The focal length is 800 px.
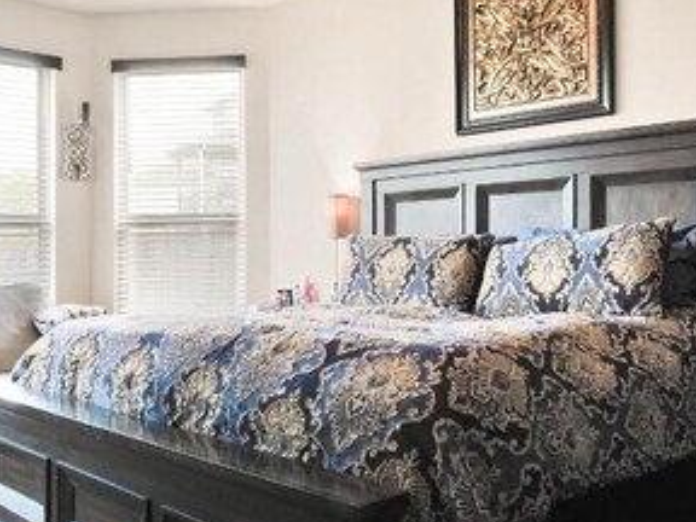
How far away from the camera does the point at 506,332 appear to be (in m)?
2.16

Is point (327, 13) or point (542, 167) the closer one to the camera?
point (542, 167)

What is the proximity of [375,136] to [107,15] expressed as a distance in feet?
6.69

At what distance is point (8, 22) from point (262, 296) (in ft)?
7.55

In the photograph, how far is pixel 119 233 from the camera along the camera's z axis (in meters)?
5.17

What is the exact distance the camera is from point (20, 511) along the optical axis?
249 cm

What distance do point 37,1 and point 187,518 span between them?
4017 mm

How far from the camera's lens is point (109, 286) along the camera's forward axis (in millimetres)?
5163

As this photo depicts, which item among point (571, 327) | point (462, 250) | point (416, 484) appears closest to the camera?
point (416, 484)

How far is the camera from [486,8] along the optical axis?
13.3ft

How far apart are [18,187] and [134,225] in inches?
30.0

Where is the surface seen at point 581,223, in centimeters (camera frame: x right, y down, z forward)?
(100, -16, 357)

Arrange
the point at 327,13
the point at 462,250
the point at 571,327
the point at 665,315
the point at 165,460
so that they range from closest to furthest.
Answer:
the point at 165,460 < the point at 571,327 < the point at 665,315 < the point at 462,250 < the point at 327,13

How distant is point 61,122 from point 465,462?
415cm

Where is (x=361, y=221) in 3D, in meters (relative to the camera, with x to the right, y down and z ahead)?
(0.07, -0.23, 4.57)

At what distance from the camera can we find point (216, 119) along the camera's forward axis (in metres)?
5.16

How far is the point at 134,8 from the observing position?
16.5ft

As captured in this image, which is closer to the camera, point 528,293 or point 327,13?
point 528,293

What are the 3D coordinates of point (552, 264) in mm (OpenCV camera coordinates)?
(753, 14, 3050)

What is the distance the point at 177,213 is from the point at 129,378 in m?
2.95

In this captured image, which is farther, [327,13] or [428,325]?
[327,13]

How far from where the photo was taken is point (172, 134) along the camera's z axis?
517 cm

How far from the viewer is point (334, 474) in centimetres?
169
